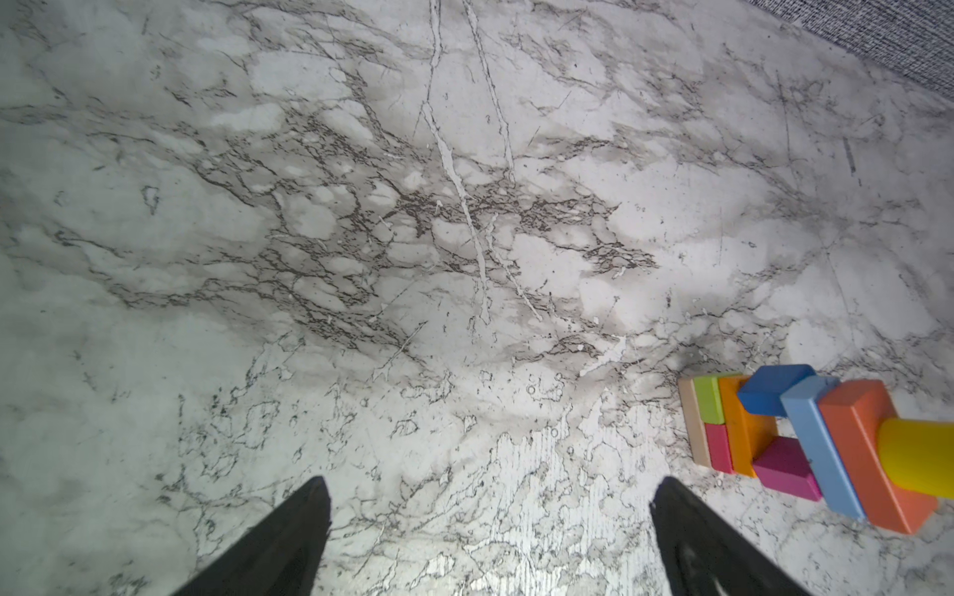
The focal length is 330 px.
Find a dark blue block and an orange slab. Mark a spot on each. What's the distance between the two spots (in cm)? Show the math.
Dark blue block: at (773, 379), depth: about 20.6 cm
Orange slab: at (753, 429), depth: about 21.4 cm
Gap in the image plane: about 3.2 cm
Depth gap = 21.4 - 20.6 = 0.8 cm
Total distance = sqrt(gap in the image plane^2 + depth gap^2) = sqrt(3.2^2 + 0.8^2) = 3.3 cm
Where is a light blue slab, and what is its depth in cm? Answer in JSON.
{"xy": [800, 400], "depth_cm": 17.7}
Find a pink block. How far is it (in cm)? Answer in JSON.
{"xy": [717, 433], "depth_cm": 23.1}
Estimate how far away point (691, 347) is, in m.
0.268
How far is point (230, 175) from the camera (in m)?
0.199
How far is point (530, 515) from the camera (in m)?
0.210
